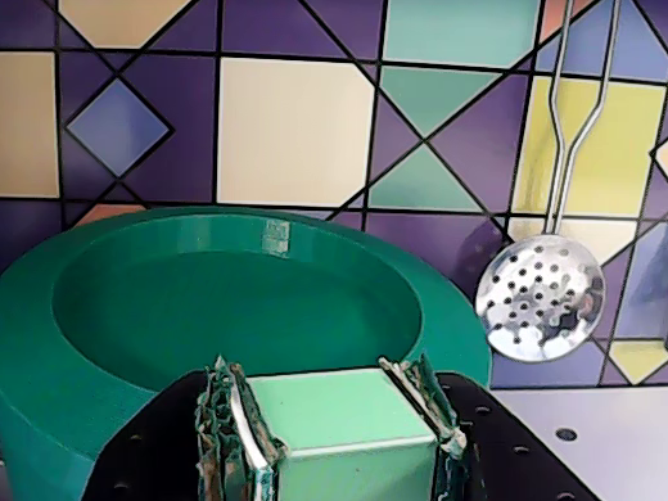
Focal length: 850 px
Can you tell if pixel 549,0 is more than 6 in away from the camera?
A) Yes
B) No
A)

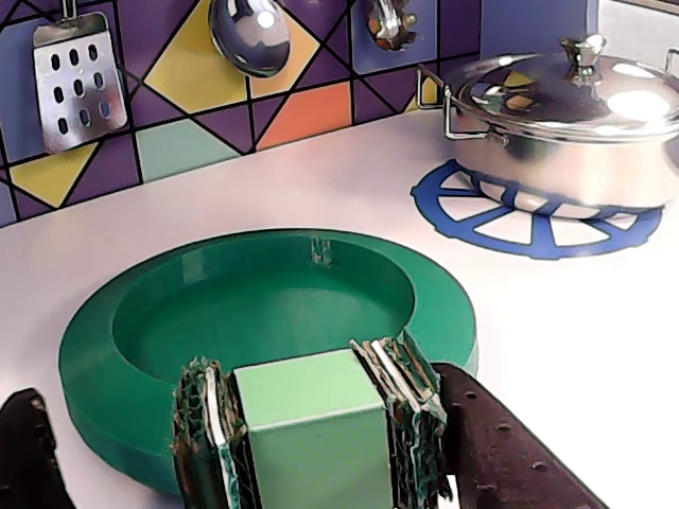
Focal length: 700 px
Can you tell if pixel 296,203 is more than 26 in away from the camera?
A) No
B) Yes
A)

